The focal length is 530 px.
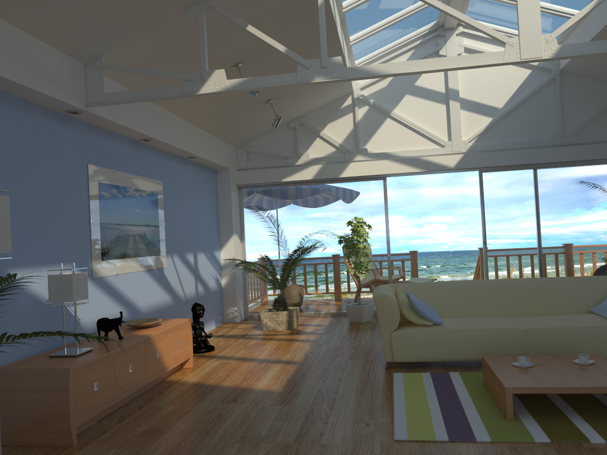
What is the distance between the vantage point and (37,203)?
12.0ft

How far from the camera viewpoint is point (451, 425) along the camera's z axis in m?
3.06

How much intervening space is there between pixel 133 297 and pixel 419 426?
3.00 meters

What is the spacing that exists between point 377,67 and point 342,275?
4.43 metres

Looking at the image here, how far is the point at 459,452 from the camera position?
8.90 feet

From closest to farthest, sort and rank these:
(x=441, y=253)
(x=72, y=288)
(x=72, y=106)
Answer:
1. (x=72, y=288)
2. (x=72, y=106)
3. (x=441, y=253)

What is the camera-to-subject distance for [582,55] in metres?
3.40

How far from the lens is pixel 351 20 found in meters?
6.07

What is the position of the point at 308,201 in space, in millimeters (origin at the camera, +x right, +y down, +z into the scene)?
(74, -381, 7771)

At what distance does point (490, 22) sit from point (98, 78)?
17.8 ft

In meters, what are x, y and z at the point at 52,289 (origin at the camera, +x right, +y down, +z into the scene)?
(-1.63, 0.40, 3.42)

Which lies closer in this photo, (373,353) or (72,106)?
(72,106)

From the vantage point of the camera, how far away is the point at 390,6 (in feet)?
20.2

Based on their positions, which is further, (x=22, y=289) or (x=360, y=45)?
(x=360, y=45)

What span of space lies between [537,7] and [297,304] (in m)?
5.29

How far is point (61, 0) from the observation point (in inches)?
127

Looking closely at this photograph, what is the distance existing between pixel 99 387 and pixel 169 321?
4.66ft

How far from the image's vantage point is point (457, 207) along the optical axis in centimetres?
1372

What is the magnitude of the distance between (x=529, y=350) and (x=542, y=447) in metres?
1.61

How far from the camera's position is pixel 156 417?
352 cm

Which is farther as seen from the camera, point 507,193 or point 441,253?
point 441,253

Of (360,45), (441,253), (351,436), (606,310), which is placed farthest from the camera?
(441,253)

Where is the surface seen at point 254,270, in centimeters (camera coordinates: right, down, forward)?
(-68, 59, 724)
